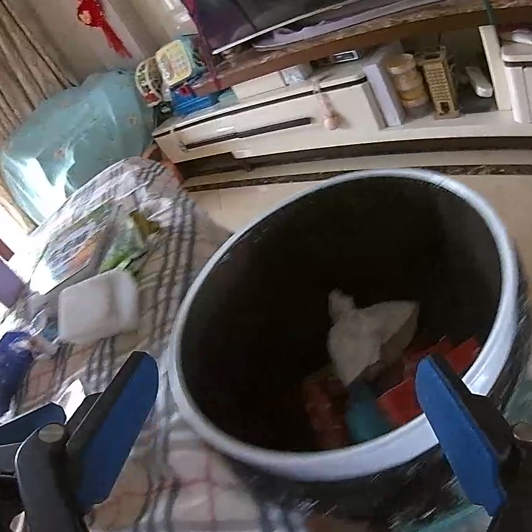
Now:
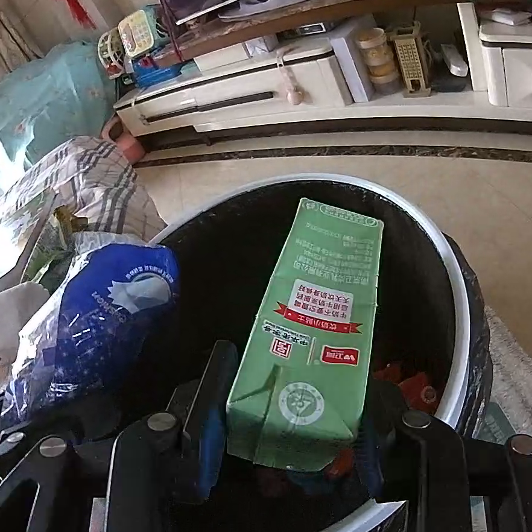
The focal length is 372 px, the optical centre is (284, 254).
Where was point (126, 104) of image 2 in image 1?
[165, 131]
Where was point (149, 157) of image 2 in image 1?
[188, 183]
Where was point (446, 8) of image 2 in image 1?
[468, 31]
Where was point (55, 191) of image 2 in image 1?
[118, 203]
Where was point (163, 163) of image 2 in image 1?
[203, 189]
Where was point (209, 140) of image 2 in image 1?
[248, 166]
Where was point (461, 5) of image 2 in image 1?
[483, 28]
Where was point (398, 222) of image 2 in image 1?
[451, 208]
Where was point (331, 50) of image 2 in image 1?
[364, 77]
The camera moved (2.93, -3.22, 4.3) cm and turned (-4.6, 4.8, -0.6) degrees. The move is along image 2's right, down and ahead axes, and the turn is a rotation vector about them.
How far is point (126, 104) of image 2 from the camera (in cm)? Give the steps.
Match in image 1: (165, 131)
Lens distortion: too large to triangulate
Depth ≈ 147.8 cm
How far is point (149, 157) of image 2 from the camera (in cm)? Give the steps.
Match in image 1: (188, 183)
Lens distortion: too large to triangulate
Depth ≈ 168.0 cm
